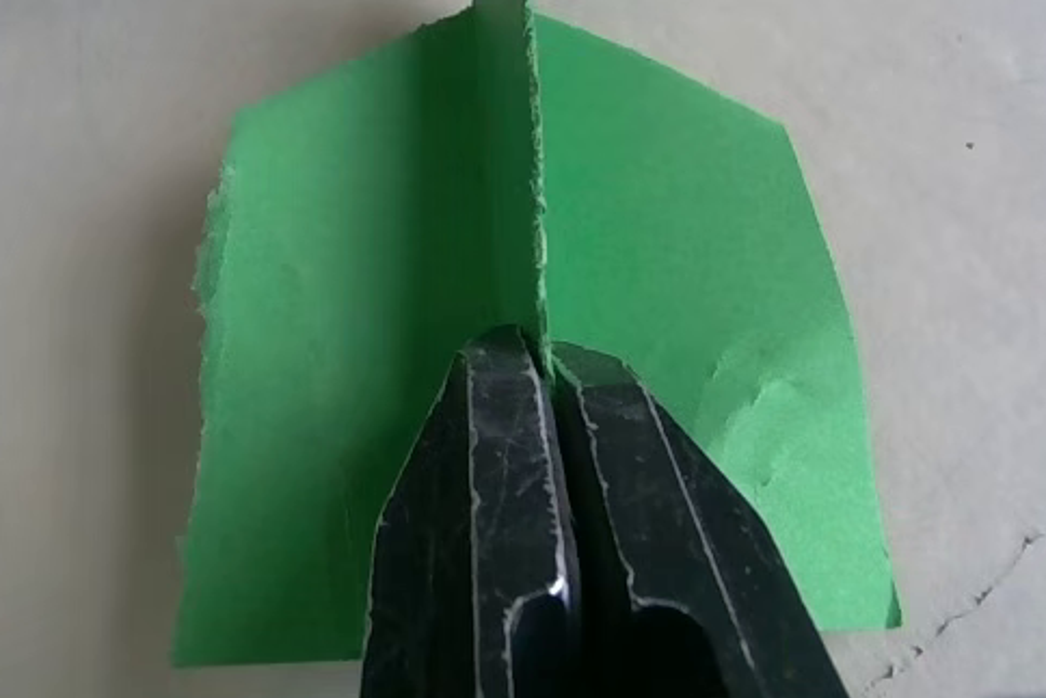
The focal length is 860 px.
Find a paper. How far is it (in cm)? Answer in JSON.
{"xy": [387, 204], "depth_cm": 11.6}
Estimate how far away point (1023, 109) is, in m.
0.156
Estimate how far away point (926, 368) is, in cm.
12.6
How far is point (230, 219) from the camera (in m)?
0.114
